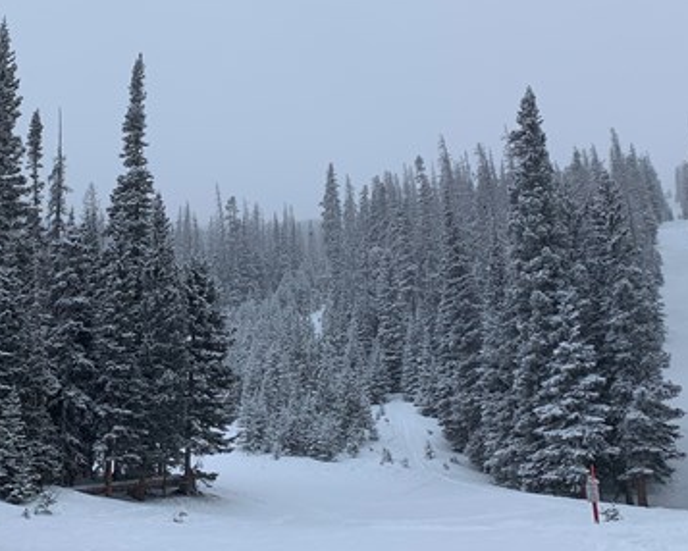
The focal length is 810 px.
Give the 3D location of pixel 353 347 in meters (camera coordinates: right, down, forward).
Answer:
(0.76, 6.70, 77.23)

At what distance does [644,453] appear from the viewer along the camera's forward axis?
133 feet

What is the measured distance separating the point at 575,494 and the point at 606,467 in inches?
101

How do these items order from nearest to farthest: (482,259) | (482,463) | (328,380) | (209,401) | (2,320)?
(2,320)
(209,401)
(482,463)
(328,380)
(482,259)

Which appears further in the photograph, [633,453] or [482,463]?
[482,463]

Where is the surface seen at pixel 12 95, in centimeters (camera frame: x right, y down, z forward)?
(-1555, -844, 3615)

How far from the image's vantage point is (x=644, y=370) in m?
41.1

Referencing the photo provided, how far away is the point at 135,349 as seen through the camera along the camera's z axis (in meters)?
36.2

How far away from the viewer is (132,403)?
35.7 metres

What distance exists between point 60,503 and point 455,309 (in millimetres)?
34198

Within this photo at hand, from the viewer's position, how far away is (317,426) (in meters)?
56.4

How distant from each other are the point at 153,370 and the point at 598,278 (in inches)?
921

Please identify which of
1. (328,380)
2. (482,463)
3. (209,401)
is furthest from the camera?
(328,380)

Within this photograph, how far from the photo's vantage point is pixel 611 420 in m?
41.0

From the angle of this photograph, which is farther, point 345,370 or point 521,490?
point 345,370

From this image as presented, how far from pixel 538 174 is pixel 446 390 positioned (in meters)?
23.3

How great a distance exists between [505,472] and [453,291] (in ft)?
57.3

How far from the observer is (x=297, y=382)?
6436 cm

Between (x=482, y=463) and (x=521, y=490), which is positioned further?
(x=482, y=463)

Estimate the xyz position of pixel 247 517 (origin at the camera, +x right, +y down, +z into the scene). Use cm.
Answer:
(-403, 995, 3400)

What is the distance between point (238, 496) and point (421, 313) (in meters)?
37.0

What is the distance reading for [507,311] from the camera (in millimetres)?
46143

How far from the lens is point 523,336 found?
141 ft
